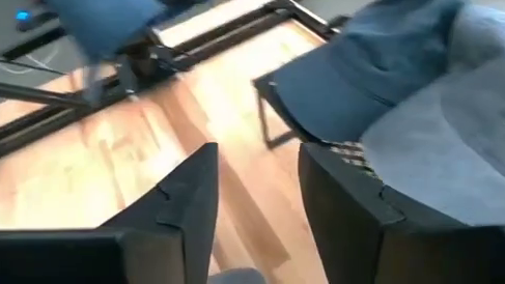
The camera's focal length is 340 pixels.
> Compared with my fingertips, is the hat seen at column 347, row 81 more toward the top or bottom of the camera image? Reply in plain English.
The hat seen at column 347, row 81 is closer to the top edge than the fingertips.
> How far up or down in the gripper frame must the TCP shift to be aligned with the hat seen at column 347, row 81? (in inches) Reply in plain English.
Shift 2.1 inches down.
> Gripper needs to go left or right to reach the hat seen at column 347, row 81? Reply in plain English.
I'd say right.
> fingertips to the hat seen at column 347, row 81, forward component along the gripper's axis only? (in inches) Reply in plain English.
Something like 9.6 inches.
